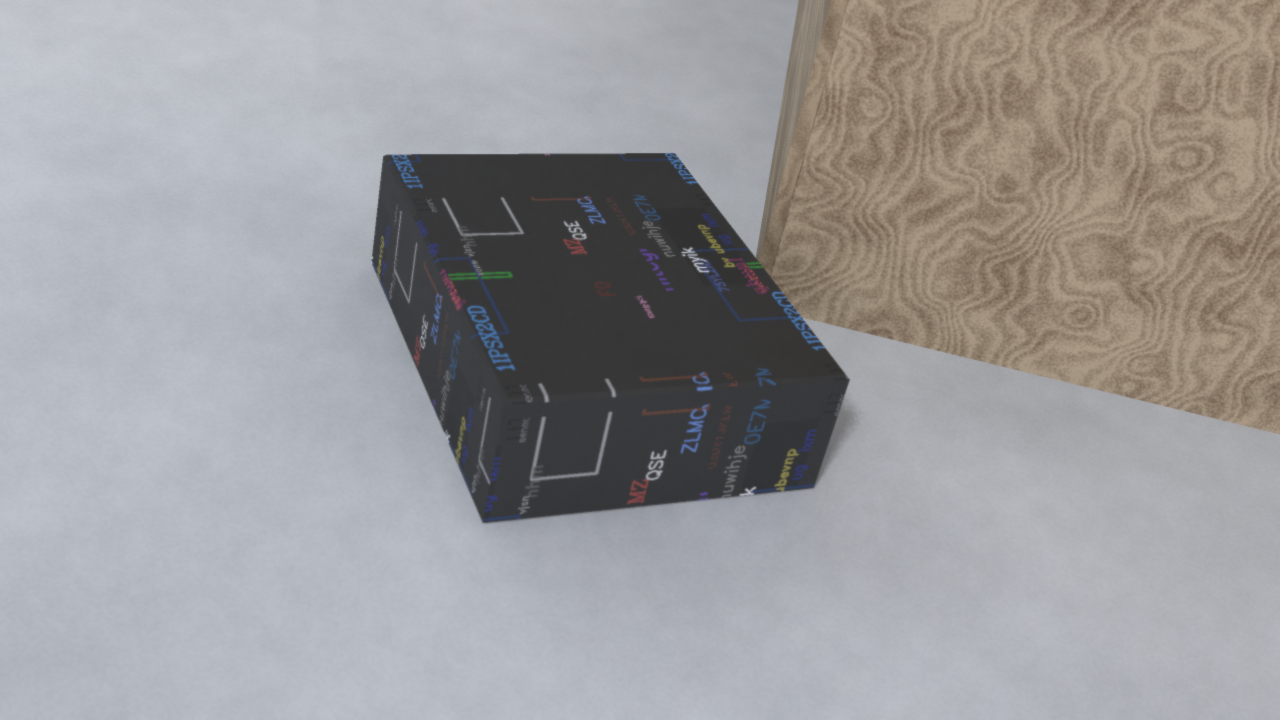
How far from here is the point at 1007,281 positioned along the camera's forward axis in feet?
1.17

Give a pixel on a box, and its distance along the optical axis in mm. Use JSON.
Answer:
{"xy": [597, 333], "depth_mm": 294}

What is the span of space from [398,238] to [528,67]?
0.477ft

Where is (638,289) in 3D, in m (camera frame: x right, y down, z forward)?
(0.000, -0.014, 0.310)

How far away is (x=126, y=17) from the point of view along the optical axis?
43.5 cm

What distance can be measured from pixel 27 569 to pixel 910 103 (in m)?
0.20

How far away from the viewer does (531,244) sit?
0.32 m

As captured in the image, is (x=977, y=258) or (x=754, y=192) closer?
(x=977, y=258)

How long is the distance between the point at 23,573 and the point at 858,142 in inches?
7.71

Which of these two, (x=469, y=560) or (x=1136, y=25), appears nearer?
(x=469, y=560)

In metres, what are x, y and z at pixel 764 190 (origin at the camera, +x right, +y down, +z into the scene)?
(0.034, -0.047, 0.423)

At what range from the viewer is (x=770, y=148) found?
446 millimetres

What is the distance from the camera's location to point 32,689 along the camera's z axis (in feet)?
0.77

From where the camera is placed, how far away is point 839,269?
1.189 ft

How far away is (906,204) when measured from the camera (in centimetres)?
35.1

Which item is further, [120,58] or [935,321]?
[120,58]

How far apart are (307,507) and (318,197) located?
0.377 ft

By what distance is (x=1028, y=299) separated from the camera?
1.179ft
